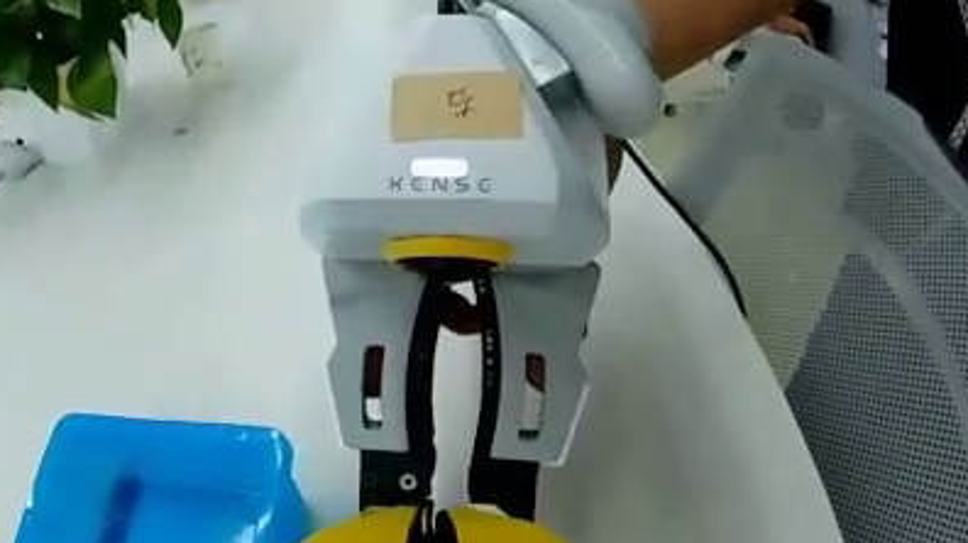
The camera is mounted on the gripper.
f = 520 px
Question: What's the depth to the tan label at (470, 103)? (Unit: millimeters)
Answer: 94 mm.

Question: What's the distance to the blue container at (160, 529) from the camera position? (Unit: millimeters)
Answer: About 203 mm from the camera.

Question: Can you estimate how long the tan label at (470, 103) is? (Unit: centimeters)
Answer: I'd put the tan label at (470, 103) at 2.5 cm.

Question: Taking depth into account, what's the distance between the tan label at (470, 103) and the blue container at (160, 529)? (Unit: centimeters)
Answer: Around 23.4 cm.

